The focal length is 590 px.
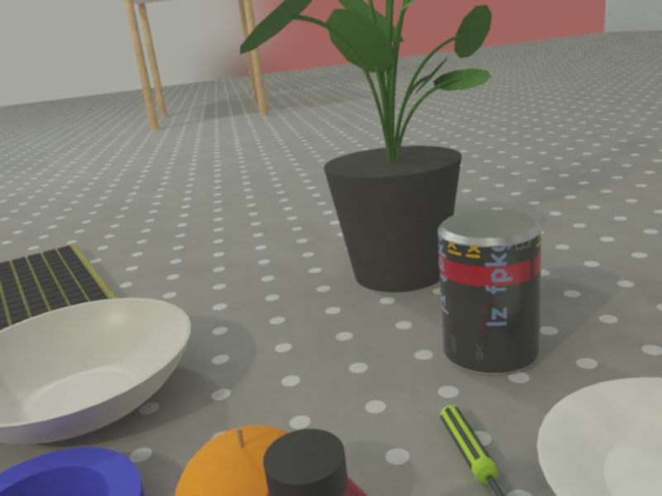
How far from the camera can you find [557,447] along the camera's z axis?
1.119ft

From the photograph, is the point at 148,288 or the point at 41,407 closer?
the point at 41,407

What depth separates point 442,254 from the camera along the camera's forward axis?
1.425 feet

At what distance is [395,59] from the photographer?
553mm

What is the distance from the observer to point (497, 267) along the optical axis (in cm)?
40.7

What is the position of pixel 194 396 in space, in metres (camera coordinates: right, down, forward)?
(-0.106, 0.116, 0.460)

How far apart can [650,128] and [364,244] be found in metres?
0.90

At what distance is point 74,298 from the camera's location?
0.63 metres

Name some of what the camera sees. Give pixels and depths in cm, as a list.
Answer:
- bowl [85,366]: 51.3 cm
- screwdriver [470,447]: 35.2 cm
- can [491,290]: 41.4 cm

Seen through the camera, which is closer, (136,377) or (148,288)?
(136,377)

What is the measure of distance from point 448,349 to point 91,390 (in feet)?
0.94

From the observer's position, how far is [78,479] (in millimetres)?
363

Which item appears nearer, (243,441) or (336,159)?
(243,441)

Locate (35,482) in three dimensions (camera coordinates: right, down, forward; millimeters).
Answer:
(-179, 142, 358)

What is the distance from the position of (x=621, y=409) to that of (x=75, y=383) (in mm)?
412

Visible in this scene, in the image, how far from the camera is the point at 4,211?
112.7 centimetres

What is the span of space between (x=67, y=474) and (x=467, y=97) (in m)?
1.81

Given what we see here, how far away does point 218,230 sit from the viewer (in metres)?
0.86
